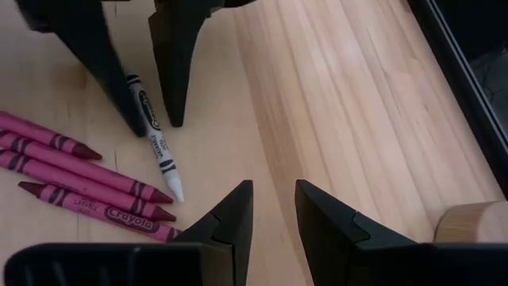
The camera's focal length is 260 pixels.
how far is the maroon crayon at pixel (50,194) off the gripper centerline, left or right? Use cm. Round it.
11 cm left, more or less.
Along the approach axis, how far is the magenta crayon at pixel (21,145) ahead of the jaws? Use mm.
Looks like 24 mm.
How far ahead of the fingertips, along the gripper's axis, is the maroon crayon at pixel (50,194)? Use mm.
Approximately 13 mm.
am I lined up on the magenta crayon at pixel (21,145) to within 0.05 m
no
